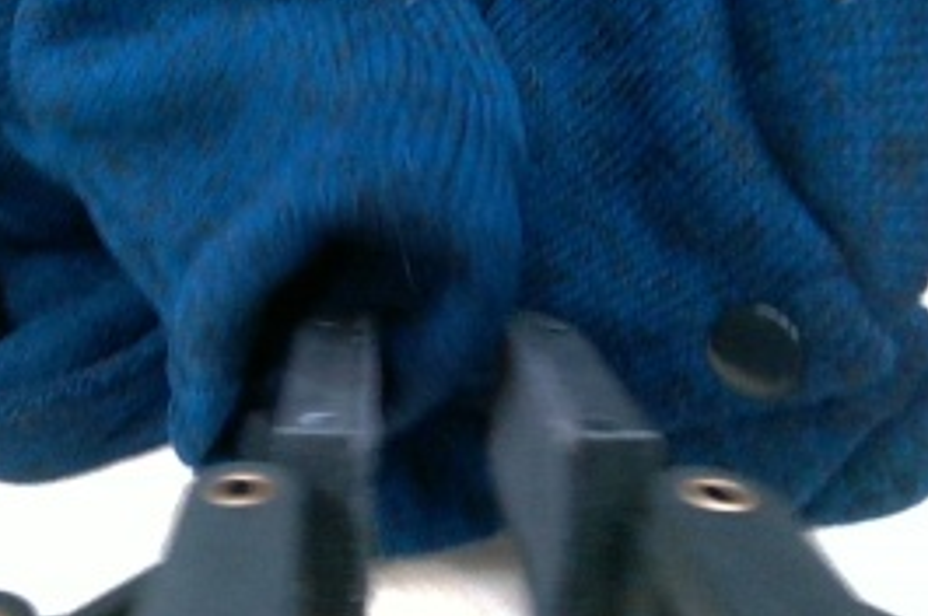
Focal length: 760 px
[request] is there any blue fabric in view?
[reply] Yes, blue knit-looking fabric fills most of the view.
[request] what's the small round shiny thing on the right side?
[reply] a dark button or snap
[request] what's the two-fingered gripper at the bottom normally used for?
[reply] It's used to grasp and hold objects.
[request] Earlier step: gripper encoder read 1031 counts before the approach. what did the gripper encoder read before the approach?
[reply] 1031 counts
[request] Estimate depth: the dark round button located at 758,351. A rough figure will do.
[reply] 10 centimeters
